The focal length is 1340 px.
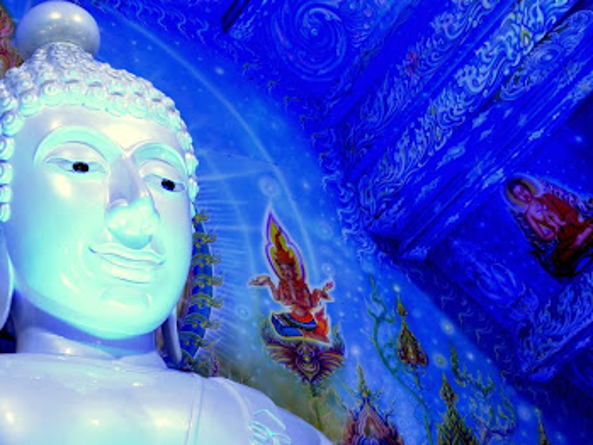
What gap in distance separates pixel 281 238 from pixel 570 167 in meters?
1.11

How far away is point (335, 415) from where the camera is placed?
4622mm

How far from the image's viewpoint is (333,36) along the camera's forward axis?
523 cm

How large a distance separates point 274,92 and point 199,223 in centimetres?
86

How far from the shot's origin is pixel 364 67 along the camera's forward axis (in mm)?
5239

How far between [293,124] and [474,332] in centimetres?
110

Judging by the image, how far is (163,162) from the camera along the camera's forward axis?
3.78 meters

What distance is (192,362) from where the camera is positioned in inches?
176

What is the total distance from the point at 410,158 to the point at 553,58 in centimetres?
71

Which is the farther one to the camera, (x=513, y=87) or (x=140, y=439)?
(x=513, y=87)

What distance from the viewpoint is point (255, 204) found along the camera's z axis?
16.5 feet

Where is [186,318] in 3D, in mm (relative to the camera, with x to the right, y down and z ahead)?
(-372, 324, 4510)

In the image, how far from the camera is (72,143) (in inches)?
144

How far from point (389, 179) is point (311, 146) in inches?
15.1

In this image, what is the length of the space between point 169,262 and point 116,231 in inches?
7.3

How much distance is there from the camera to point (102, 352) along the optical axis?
357cm

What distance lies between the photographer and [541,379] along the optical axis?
5261mm

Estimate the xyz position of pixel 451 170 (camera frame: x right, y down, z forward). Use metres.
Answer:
(0.58, -0.19, 5.03)

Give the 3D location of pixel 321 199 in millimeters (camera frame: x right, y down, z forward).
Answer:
(100, -90, 5259)

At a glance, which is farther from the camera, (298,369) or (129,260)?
(298,369)

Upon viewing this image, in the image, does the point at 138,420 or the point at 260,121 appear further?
the point at 260,121
